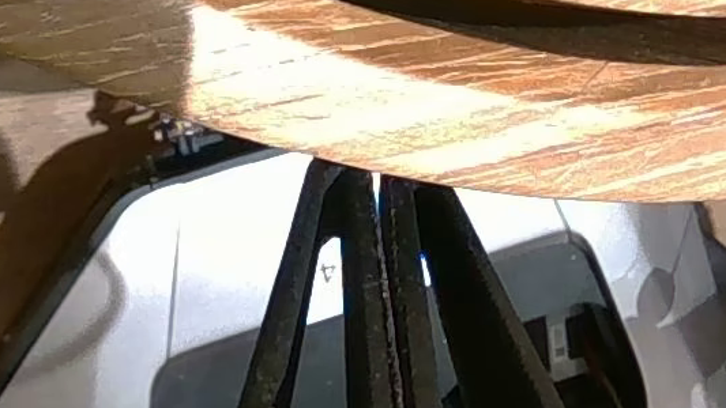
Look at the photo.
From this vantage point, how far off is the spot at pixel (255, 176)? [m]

0.451 meters.

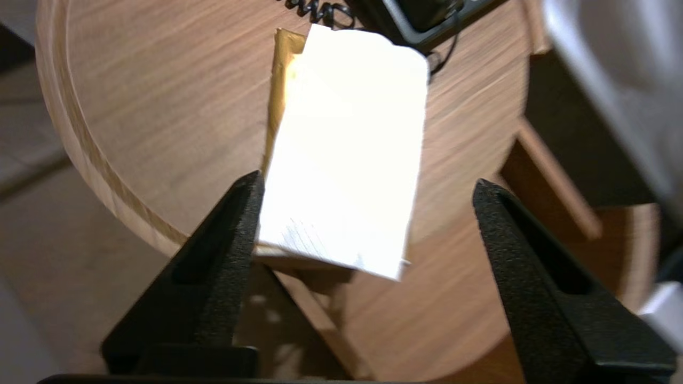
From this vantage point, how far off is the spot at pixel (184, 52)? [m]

0.262 meters.

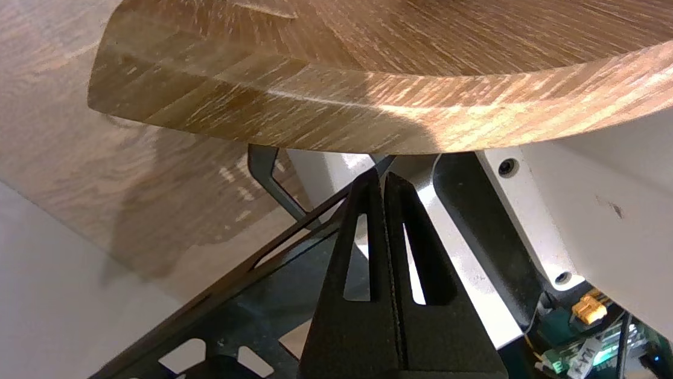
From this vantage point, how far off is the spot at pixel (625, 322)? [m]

0.249 meters.

